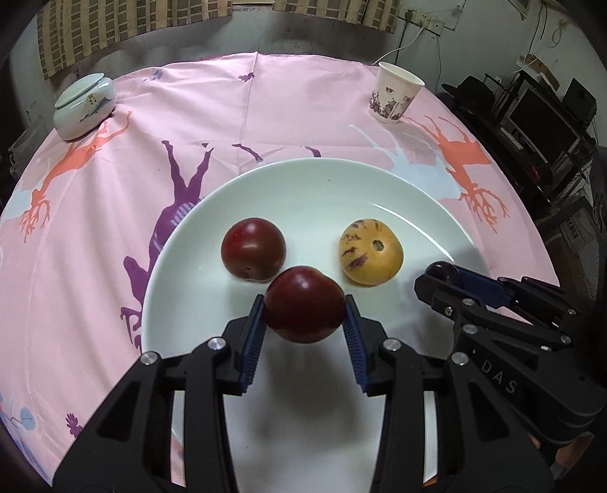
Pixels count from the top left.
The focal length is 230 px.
Can you tell me if the round red plum is too wide for a gripper that opens to 7.4 cm?
Answer:
Nope
If the round red plum at x=304, y=309 marks the destination, how far should the yellow fruit at x=371, y=252 travel left/right, up/down and forward/back as the camera sees it? Report lengths in centimetres. Use signs: + is right and down and forward.
Answer:
-4.2, 2.3, -4.2
